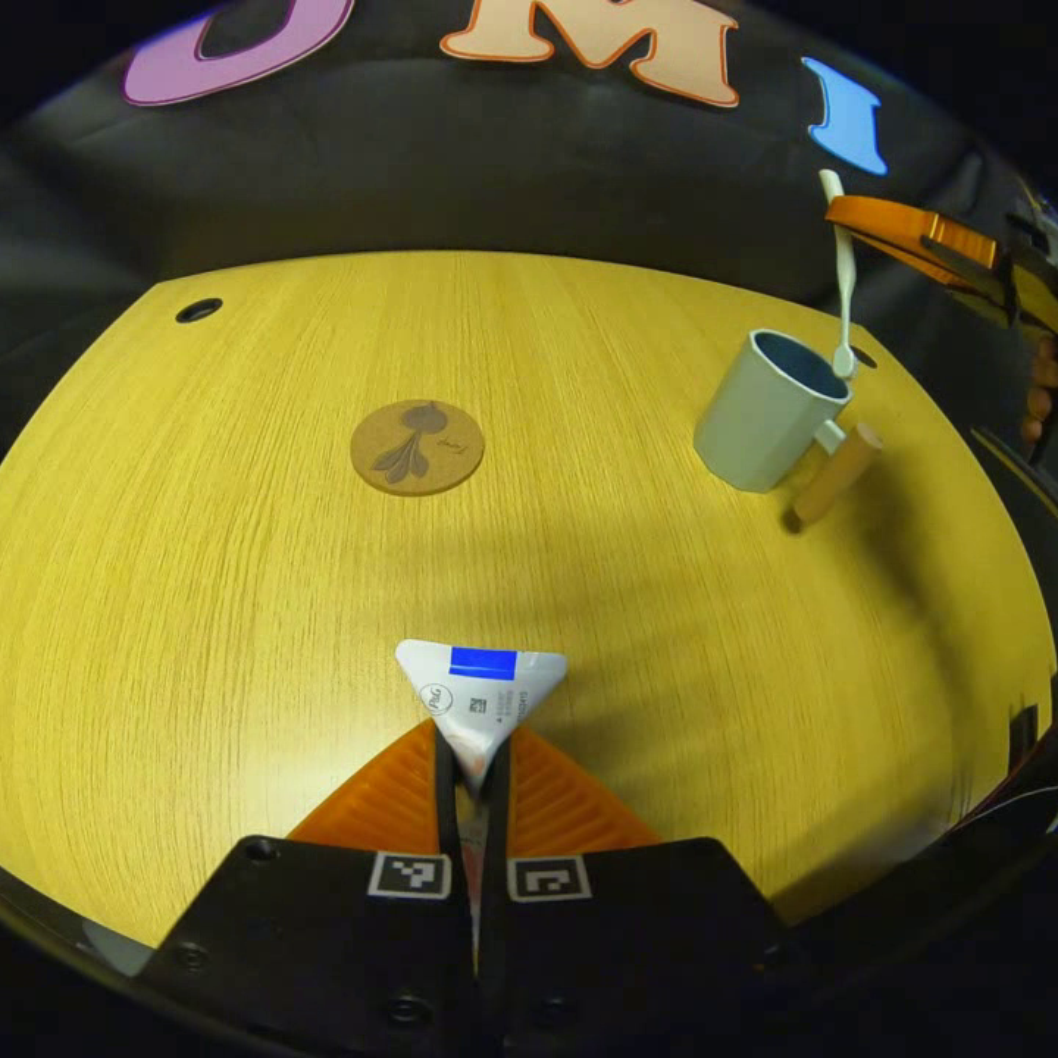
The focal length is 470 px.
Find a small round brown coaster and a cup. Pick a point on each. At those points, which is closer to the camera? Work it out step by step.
Small round brown coaster: at (419, 435), depth: about 24.8 cm
Cup: at (779, 398), depth: about 19.9 cm
Compare the depths: 19.9 < 24.8
Answer: cup
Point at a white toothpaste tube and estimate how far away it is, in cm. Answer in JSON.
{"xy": [485, 688], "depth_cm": 12.6}
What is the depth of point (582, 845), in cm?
7.5
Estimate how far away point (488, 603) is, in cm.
19.8
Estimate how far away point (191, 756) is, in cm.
15.0
